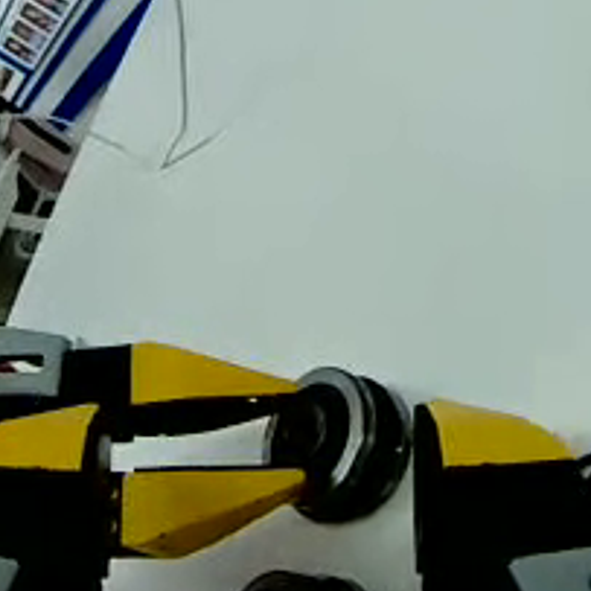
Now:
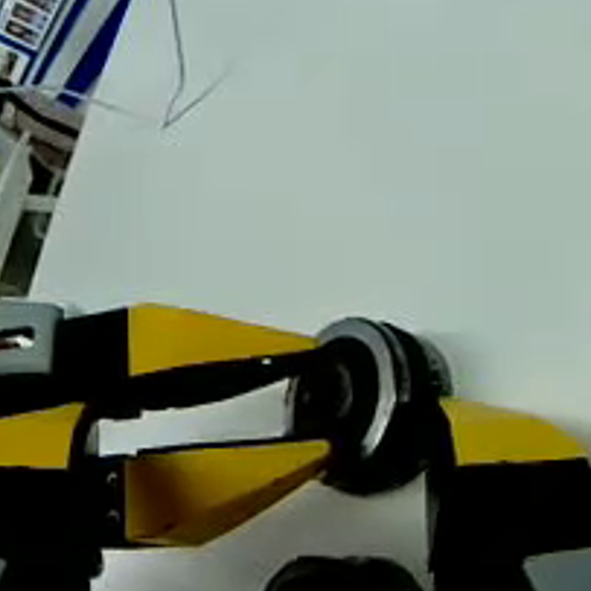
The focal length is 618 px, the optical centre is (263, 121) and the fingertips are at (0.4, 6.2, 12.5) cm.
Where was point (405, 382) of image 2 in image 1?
[372, 426]
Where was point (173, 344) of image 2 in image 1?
[170, 380]
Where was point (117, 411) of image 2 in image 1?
[118, 434]
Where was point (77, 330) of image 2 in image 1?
[83, 360]
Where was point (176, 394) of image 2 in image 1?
[171, 422]
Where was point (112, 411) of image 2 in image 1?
[113, 434]
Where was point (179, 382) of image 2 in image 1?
[174, 412]
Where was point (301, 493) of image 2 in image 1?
[274, 515]
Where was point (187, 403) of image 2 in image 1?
[179, 431]
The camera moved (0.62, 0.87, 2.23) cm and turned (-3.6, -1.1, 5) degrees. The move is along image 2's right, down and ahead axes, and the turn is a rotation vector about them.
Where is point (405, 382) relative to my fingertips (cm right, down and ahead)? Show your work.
Same point in image 1: (372, 426)
Lens distortion: too large to triangulate
Depth by eye ≈ 12.2 cm
Right of the camera ≈ 3.1 cm
Down from the camera ≈ 5.6 cm
Offset = (right, down, depth) - fingertips = (3.1, 5.6, 12.2) - (0.4, 6.2, 12.5) = (2.7, -0.6, -0.3) cm
Is that point where the fingertips would close? maybe
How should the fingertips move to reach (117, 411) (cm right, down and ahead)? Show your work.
Same point in image 1: (118, 434)
Lens distortion: noticeable, but triangulation still works here
Corrected for the turn = (118, 434) rotated by (3.6, 1.1, -5) degrees = (160, 396)
Parallax in x = 160 - 117 = 43 px
Pixels from centre = 160 - 263 = -103 px
Depth = (focal length * move right - pixels from centre * move ahead) / parallax = (618 * 0.62 - (-103) * 2.23) / 43 = (383.16 - (-229.69)) / 43 = 612.85 / 43 = 14.3 cm
Right of the camera ≈ -3.7 cm
Down from the camera ≈ 7.5 cm
Offset = (right, down, depth) - fingertips = (-3.7, 7.5, 14.3) - (0.4, 6.2, 12.5) = (-4.1, 1.3, 1.8) cm
Is that point where the fingertips would close? no
